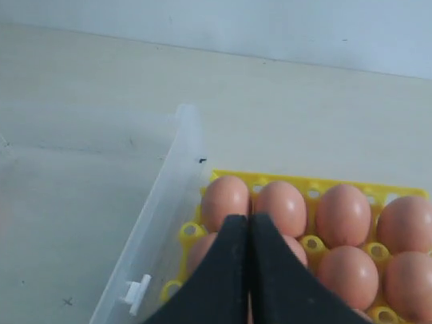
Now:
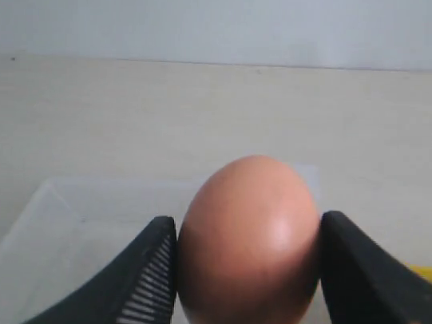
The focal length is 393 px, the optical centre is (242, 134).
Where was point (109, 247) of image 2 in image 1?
[10, 164]
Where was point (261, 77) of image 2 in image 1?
[160, 53]
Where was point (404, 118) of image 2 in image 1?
[259, 90]
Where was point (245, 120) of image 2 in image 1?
[141, 82]
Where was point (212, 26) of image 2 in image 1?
[122, 5]
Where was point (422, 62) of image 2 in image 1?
[278, 54]
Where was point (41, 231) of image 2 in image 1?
out of view
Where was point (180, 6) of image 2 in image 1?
out of view
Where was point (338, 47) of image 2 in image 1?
[221, 35]
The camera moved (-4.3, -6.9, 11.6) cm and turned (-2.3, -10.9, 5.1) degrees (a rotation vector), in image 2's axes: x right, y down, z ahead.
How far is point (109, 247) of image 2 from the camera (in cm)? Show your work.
Same point in image 1: (10, 164)
Lens distortion: small
Corrected for the turn = (10, 164) rotated by (2.3, 10.9, -5.1) degrees = (105, 162)
Shift in y = 162 - 247 = -85 px
Pixels from centre = 162 - 134 = 28 px
Depth = (focal length * move down - pixels from centre * move ahead) / shift = (393 * (-6.9) - 28 * 11.6) / (-85) = (-2711.7 - 324.8) / (-85) = -3036.5 / (-85) = 35.7 cm
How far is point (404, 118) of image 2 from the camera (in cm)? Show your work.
Same point in image 1: (259, 90)
Lens distortion: small
Corrected for the turn = (259, 90) rotated by (2.3, 10.9, -5.1) degrees = (331, 68)
Shift in x = 331 - 404 = -73 px
Pixels from centre = 331 - 242 = 89 px
Depth = (focal length * move right - pixels from centre * move ahead) / shift = (393 * (-4.3) - 89 * 11.6) / (-73) = (-1689.9 - 1032.4) / (-73) = -2722.3 / (-73) = 37.3 cm
